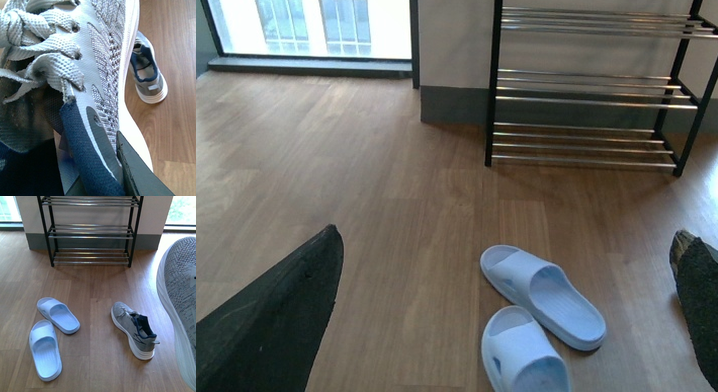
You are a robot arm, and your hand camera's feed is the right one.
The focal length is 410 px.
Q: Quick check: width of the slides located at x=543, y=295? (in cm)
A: My estimate is 8.9 cm.
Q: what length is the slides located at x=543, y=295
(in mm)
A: I'd say 239 mm.
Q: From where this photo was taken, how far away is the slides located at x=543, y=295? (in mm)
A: Roughly 678 mm from the viewpoint.
